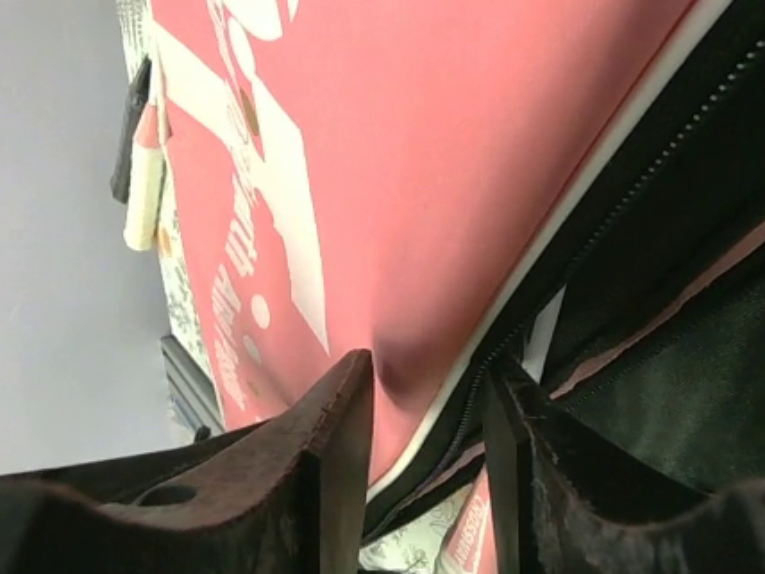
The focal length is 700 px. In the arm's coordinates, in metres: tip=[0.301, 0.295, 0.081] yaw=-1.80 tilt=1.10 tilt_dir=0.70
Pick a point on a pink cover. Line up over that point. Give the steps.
Pink cover: pixel (406, 34)
Where the gripper would land: (422, 370)
Error right in the picture ~ 0.010 m, ignoring height (the point only appears left of the landing spot because of the viewpoint)
Error up in the picture ~ 0.067 m
Picture right, in the arm's axes = (cos(yaw), sin(yaw)) = (cos(-1.80), sin(-1.80)) = (-0.227, -0.974)
Picture up, in the arm's axes = (-sin(yaw), cos(yaw)) = (0.974, -0.227)
Move = error right * picture right + error up * picture up = 0.010 * (-0.227, -0.974) + 0.067 * (0.974, -0.227) = (0.063, -0.025) m
Goal = tip + move = (0.301, 0.295) + (0.063, -0.025) = (0.364, 0.270) m
Distance to move = sqrt(0.063**2 + (-0.025)**2) = 0.068 m
Lined up to begin with (within 0.02 m)? 0.068 >= 0.02, so no
